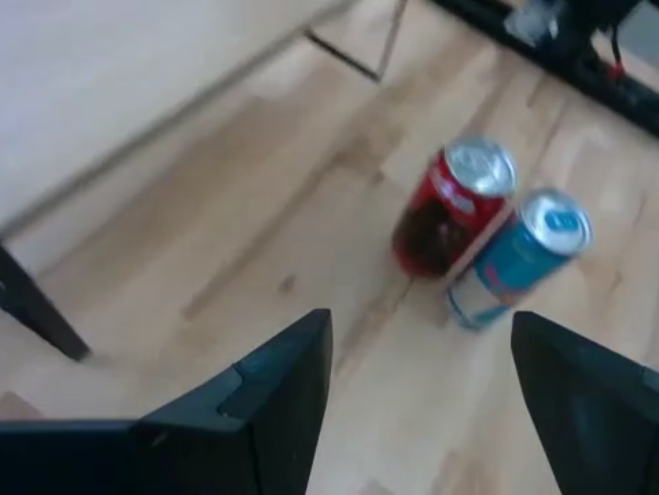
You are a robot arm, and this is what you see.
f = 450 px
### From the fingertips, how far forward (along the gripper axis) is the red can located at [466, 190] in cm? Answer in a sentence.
The approach-axis offset between the TCP and the red can located at [466, 190] is 19.6 cm.

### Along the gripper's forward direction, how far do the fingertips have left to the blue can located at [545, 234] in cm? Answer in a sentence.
Only counting the approach direction, the blue can located at [545, 234] is forward of the fingertip plane by 16.8 cm.

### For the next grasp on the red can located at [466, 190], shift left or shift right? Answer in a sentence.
From the hand's current position, the red can located at [466, 190] is to the right.

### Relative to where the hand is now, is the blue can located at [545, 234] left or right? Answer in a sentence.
The blue can located at [545, 234] lies to the gripper's right.

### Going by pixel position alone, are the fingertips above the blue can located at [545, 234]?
No.

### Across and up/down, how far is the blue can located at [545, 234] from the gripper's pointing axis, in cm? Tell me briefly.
Go 9.1 cm right and 2.9 cm down.

